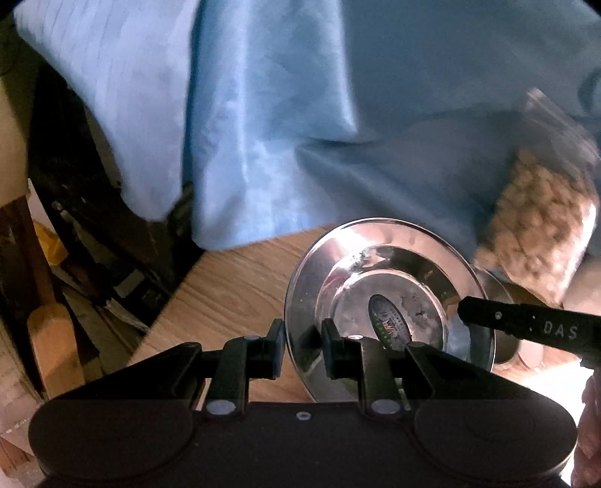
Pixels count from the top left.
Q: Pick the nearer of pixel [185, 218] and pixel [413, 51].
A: pixel [413, 51]
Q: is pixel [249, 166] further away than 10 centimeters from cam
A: yes
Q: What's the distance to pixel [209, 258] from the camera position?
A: 26.7 centimeters
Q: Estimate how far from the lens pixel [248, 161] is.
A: 24.1 centimeters
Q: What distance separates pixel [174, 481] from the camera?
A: 3.5 centimeters
